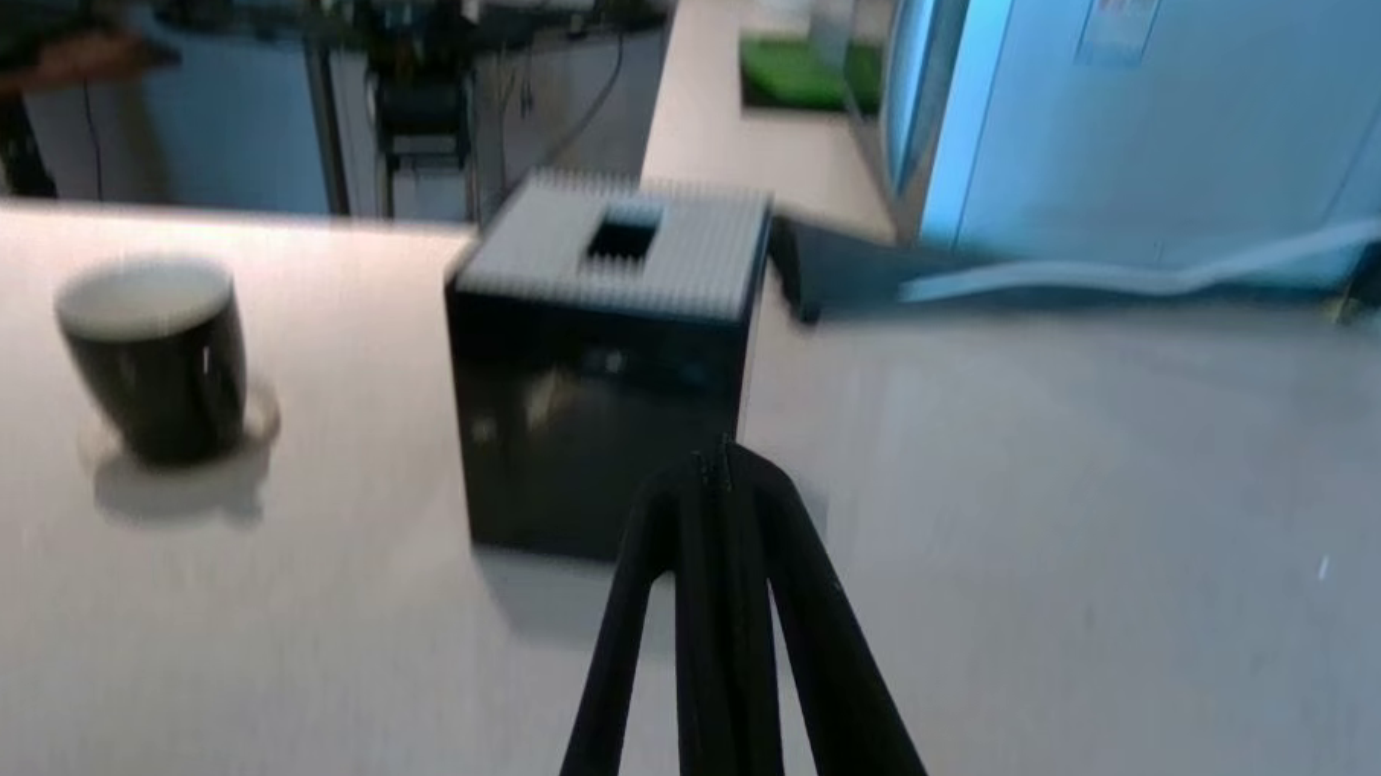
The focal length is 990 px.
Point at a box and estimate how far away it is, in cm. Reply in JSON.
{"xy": [601, 380], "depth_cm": 42.6}
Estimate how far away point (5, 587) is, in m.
0.473
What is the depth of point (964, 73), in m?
0.678
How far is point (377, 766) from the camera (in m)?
0.397
